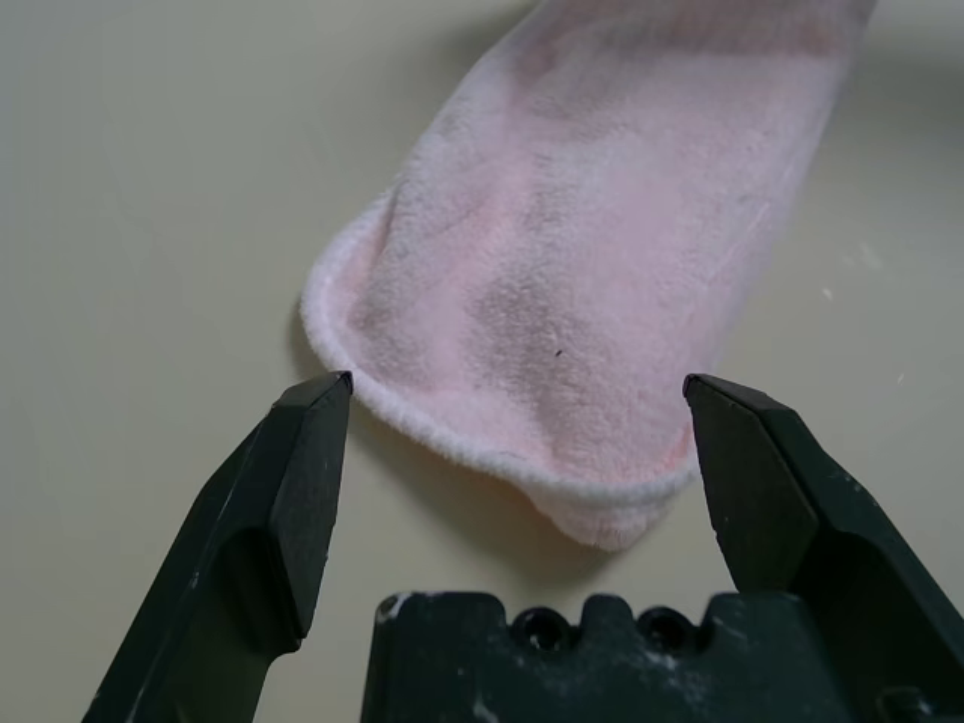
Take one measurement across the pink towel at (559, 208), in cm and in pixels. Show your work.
Physical size ≈ 14.7 cm
Edges: (412, 153), (751, 280)
Size in pixels = √((751 - 412)² + (280 - 153)²) = 362 px
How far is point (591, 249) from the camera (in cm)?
21.3
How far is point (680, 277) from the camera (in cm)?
20.4
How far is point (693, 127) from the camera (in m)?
0.24
